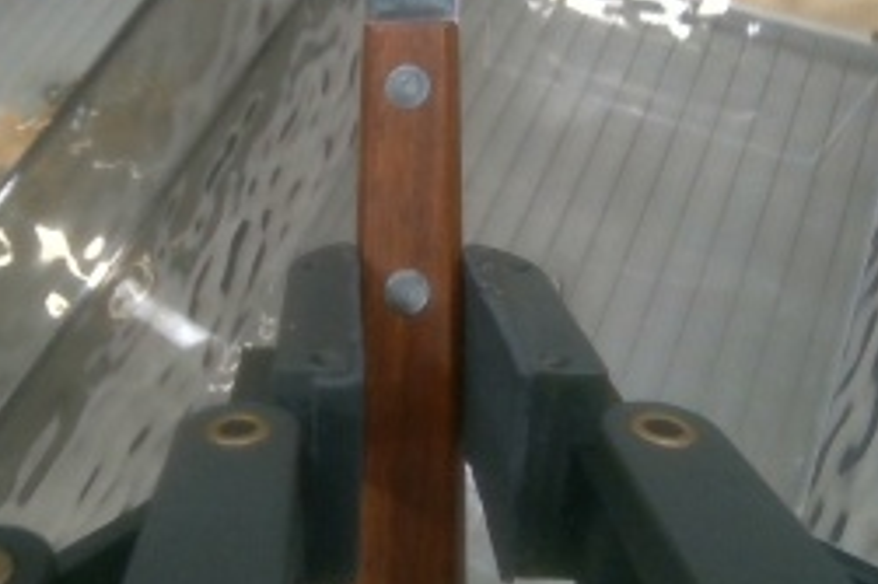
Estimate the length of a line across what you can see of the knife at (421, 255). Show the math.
Physical size ≈ 1.1 cm
Opposite edges: (362, 255), (459, 255)
Size in pixels = 459 − 362 = 97 px
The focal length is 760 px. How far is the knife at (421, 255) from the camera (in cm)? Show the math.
Depth = focal length × physical size ÷ size in pixels = 760 × 1.1 ÷ 97 = 8.6 cm
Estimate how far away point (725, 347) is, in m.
0.204
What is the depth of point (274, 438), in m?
0.067
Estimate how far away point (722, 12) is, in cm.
25.5
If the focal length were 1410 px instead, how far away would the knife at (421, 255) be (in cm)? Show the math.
Depth = focal length × physical size ÷ size in pixels = 1410 × 1.1 ÷ 97 = 16.0 cm
